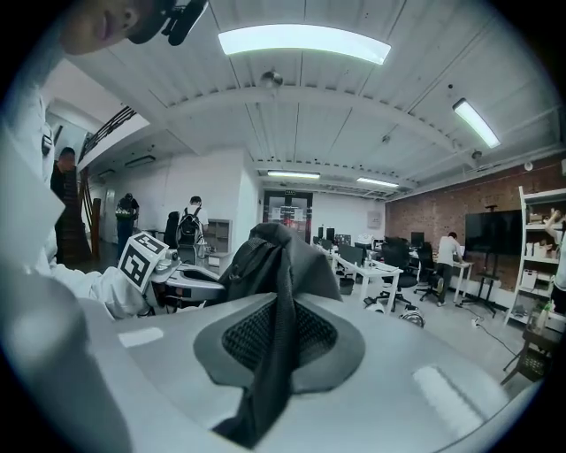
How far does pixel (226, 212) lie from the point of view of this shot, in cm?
Its depth is about 224.7 cm.
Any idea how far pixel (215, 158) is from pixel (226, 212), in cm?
Approximately 113.7 cm.
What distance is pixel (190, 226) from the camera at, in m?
It's 1.472 m away.
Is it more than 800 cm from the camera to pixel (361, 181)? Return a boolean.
false
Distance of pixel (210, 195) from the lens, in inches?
About 88.8 in.
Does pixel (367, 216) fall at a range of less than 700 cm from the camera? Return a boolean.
true
